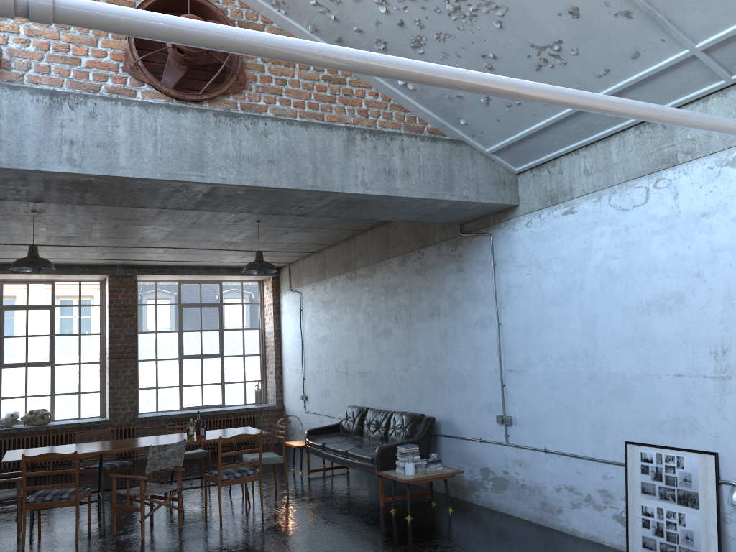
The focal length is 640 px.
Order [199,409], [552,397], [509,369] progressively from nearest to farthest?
[552,397] < [509,369] < [199,409]

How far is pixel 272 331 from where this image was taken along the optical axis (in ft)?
47.1

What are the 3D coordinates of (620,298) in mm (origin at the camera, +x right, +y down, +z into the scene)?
(2297, 206, 5796)

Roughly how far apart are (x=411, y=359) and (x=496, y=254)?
2409 millimetres

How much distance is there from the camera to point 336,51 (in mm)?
2571

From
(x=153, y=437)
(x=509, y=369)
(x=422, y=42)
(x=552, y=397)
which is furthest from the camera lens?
(x=153, y=437)

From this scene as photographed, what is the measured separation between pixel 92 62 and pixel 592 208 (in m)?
4.66

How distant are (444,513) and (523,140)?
14.0 feet

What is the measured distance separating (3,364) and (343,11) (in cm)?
1060

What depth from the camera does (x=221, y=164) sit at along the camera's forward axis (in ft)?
18.4

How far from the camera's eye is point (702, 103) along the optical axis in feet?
16.7

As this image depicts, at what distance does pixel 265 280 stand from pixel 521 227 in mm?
8860

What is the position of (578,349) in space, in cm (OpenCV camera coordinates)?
(207, 72, 625)

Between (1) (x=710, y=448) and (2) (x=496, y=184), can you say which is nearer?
(1) (x=710, y=448)

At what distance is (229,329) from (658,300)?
35.5ft

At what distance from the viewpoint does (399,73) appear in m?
2.72

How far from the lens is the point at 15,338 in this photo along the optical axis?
41.7ft

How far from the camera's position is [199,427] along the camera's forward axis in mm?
8532

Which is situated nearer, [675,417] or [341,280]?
[675,417]

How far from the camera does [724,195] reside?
193 inches

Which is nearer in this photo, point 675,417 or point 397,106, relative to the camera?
point 675,417

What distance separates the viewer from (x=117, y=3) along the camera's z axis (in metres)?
5.49

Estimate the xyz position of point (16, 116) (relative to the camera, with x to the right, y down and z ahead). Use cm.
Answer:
(-272, -124, 493)
